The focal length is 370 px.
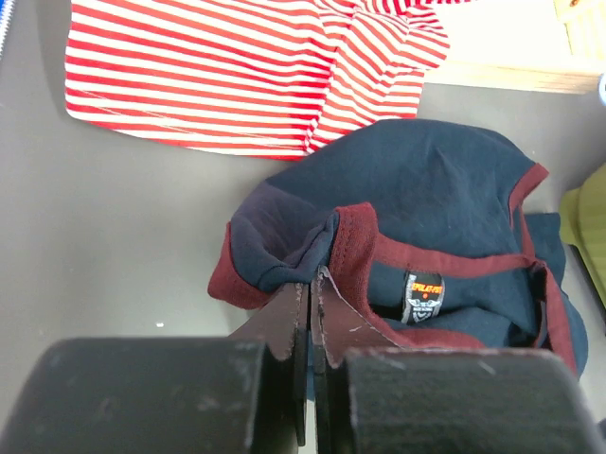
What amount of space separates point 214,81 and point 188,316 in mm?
166

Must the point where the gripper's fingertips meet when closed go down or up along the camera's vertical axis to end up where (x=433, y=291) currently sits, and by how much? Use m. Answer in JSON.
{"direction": "down", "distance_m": 0.026}

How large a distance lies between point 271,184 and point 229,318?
0.10m

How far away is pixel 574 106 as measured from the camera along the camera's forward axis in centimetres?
48.2

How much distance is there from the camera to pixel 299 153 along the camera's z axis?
301mm

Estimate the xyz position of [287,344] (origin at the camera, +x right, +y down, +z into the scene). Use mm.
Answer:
(-4, 23, 74)

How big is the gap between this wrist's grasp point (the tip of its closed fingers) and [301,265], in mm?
15

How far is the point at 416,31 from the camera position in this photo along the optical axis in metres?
0.31

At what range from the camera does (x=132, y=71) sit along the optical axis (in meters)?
0.23

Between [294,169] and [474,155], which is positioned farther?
[474,155]

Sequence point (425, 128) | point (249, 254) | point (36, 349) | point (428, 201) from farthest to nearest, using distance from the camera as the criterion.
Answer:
point (425, 128) → point (428, 201) → point (36, 349) → point (249, 254)

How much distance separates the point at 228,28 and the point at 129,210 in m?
0.14

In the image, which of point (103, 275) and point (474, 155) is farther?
point (474, 155)

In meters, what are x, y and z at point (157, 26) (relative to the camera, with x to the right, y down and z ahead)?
(-0.094, -0.126, 0.230)

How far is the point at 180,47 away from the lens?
24.0cm

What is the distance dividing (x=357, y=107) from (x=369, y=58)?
0.04m

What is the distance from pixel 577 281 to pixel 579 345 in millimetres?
174

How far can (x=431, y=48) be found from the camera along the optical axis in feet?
1.04

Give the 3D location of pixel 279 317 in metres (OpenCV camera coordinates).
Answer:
(-0.007, 0.022, 0.093)

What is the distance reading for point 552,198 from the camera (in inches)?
17.34

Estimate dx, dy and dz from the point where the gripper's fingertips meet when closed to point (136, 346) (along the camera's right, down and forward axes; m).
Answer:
(-0.017, -0.008, -0.115)

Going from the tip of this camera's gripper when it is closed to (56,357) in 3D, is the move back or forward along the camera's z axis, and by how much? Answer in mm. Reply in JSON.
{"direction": "back", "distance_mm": 115}

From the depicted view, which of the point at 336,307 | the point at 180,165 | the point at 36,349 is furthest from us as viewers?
the point at 180,165

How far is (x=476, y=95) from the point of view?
0.41m

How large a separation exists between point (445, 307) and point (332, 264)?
16.1 centimetres

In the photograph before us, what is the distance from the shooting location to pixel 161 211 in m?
0.26
